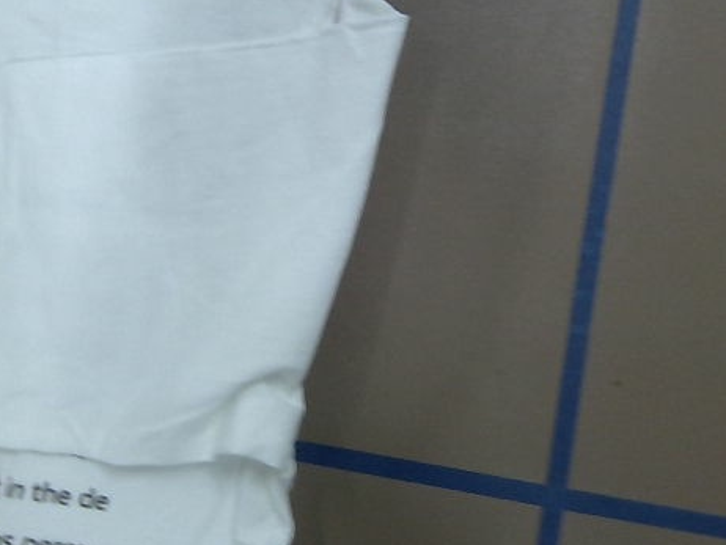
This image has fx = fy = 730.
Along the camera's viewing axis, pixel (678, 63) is 34 cm out.
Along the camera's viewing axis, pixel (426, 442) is 34 cm out.
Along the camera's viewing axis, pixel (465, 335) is 34 cm out.
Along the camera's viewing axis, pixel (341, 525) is 34 cm out.
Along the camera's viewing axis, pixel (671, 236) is 34 cm out.
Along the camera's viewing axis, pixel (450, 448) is 34 cm out.
